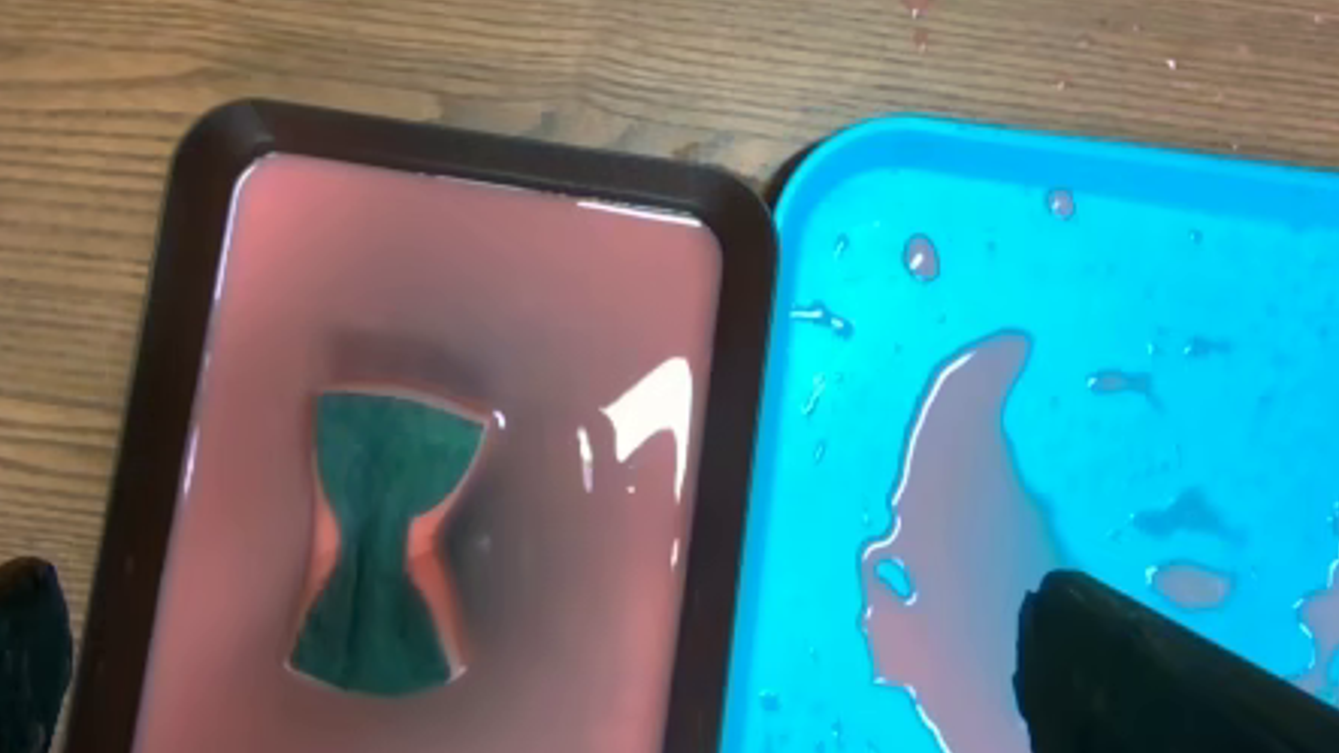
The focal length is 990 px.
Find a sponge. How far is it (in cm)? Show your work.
Position in the image: (382, 542)
Edge pixels: (374, 694), (402, 396)
Size in the image = √((402 - 374)² + (694 - 396)²) = 299 px
Real size ≈ 9.0 cm
Distance from the camera = focal length × real size / size in the image = 990 × 9.0 / 299 = 29.8 cm
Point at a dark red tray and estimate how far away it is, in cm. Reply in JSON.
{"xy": [542, 718], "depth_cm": 31.6}
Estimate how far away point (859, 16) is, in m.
0.353
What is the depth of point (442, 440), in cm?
30.0
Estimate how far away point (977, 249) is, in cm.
34.1
